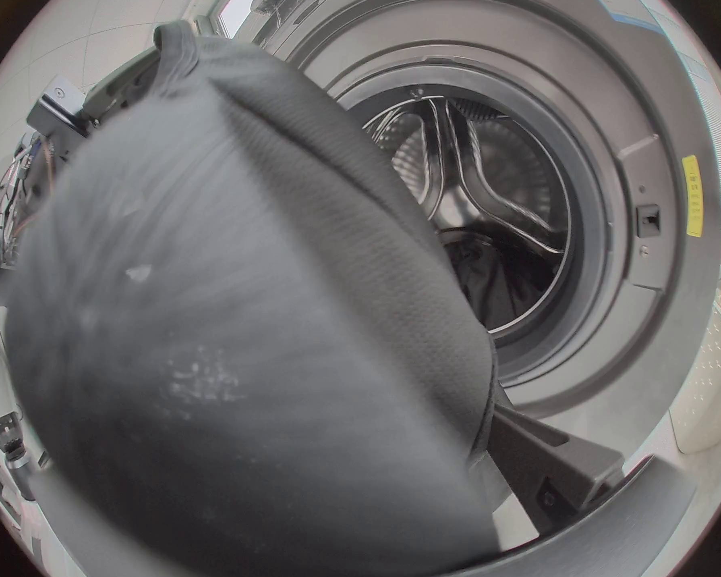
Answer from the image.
Prompt: Please determine how far apart the dark cloth at pixel column 487, row 284 and pixel column 499, row 203 are. Measure in centimeters.
Response: ~18.6 centimetres

Prompt: Please determine how far apart pixel column 483, row 292 and pixel column 492, row 156 are. Measure in centimeters.
Response: ~27.2 centimetres

Prompt: Please determine how far apart pixel column 441, row 174 and pixel column 535, row 216 are. Measure in centimeters.
Response: ~20.5 centimetres

